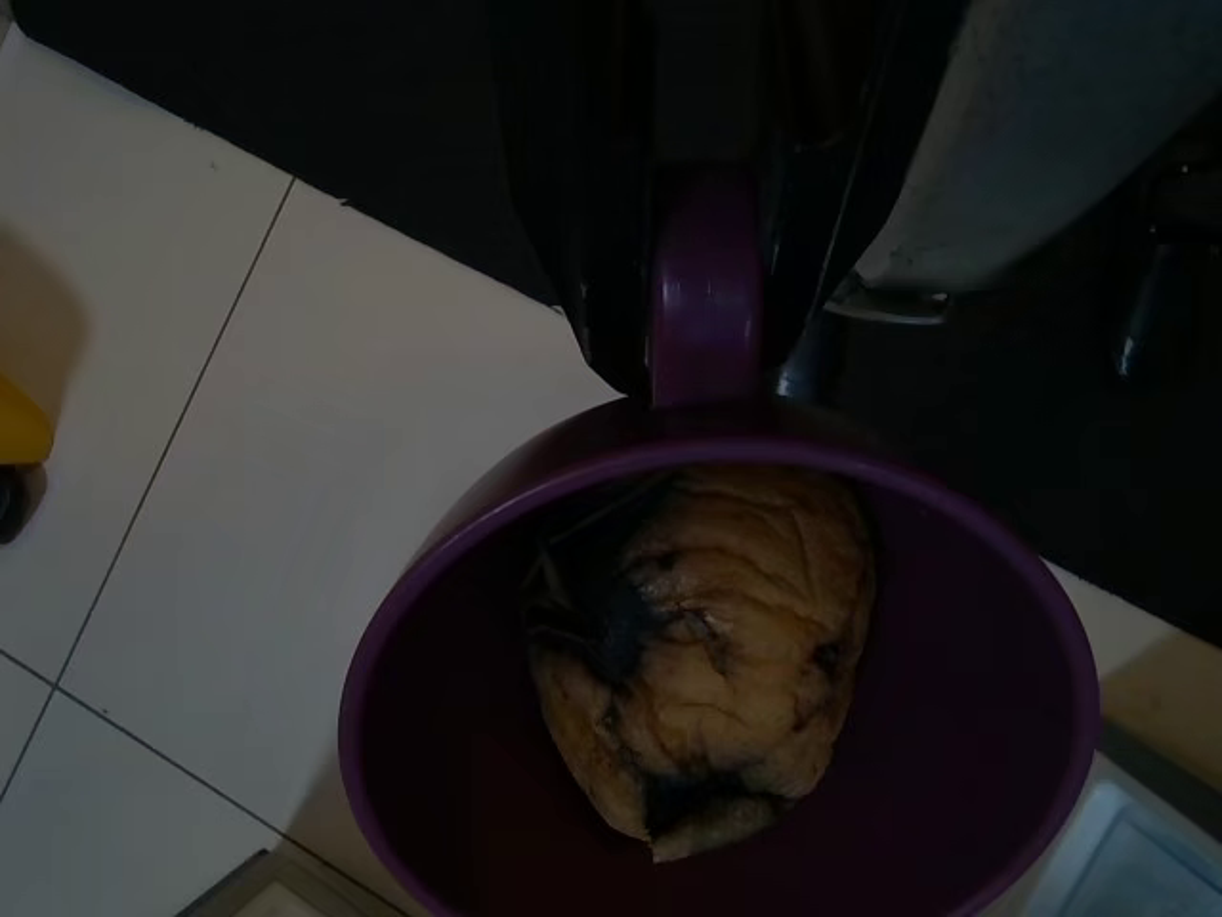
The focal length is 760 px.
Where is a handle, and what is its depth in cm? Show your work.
Location: (707, 285)
Edges: (705, 170), (705, 402)
Apparent size = 402 - 170 = 232 px
True size ≈ 2.4 cm
Distance = focal length · true size / apparent size = 760 · 2.4 / 232 = 7.9 cm
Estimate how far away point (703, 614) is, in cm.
13.2
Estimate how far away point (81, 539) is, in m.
0.761
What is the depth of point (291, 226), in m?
0.711
